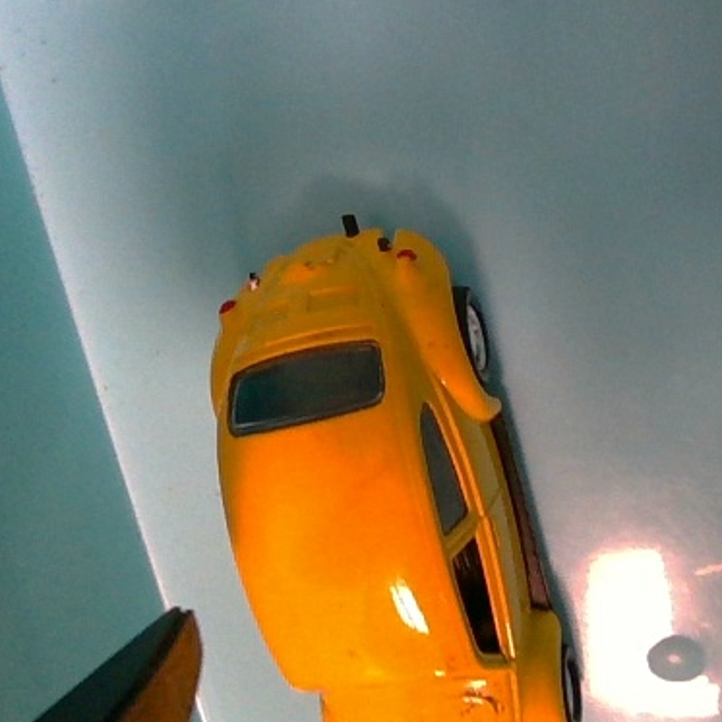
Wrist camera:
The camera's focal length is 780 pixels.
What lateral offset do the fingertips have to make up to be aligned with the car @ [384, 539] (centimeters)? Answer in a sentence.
The TCP must translate sideways to align with the car @ [384, 539], by 1.4 cm left.
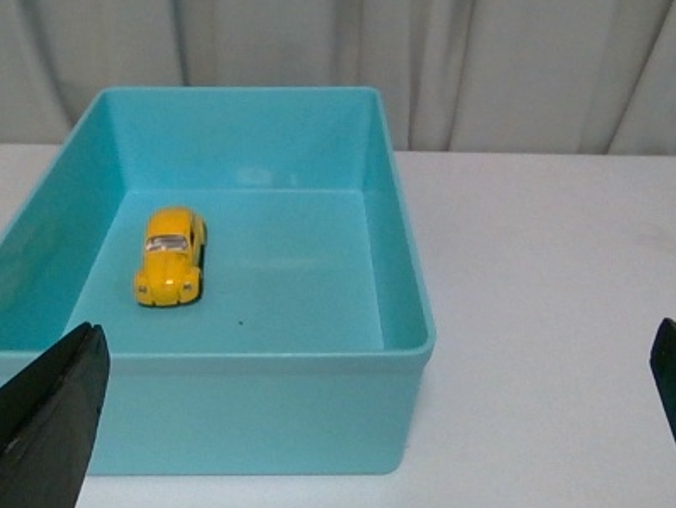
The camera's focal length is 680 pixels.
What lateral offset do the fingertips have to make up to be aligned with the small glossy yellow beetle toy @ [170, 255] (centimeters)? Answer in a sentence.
The TCP must translate sideways to align with the small glossy yellow beetle toy @ [170, 255], by 10.5 cm left.
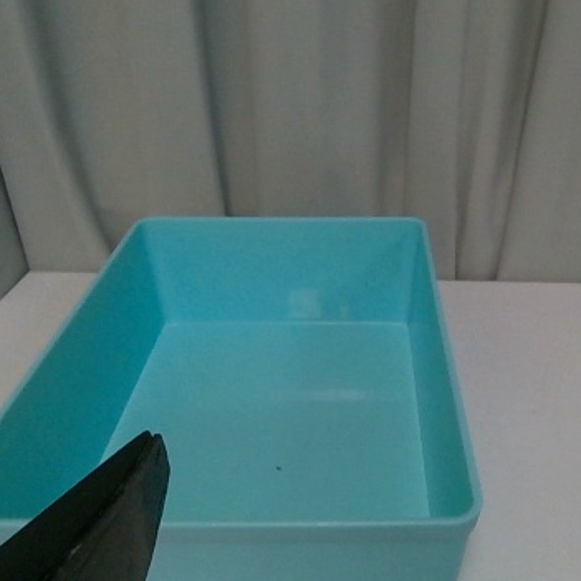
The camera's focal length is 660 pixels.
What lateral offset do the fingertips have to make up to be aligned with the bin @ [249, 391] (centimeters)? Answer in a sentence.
The TCP must translate sideways to align with the bin @ [249, 391], by 9.4 cm left.
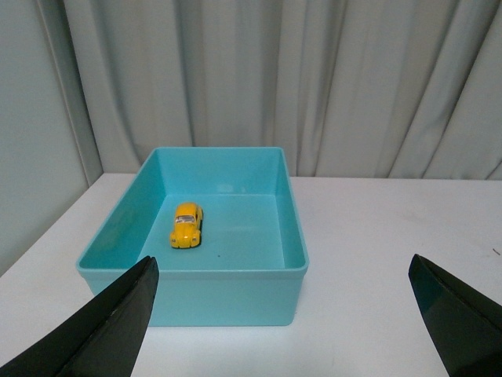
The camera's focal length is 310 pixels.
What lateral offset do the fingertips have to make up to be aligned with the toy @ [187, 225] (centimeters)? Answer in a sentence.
The TCP must translate sideways to align with the toy @ [187, 225], by 10.5 cm left.
